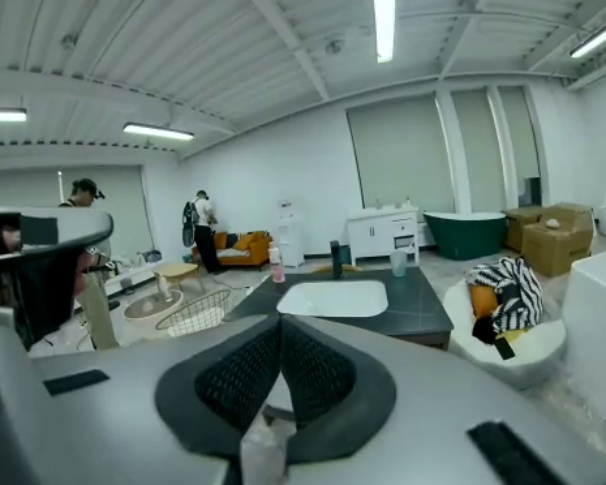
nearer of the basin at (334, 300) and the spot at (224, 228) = basin at (334, 300)
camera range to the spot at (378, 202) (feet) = 10.1
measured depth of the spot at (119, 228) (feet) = 9.7
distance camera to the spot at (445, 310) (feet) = 1.8
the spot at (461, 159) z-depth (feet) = 8.1
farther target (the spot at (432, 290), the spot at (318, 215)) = spot at (318, 215)
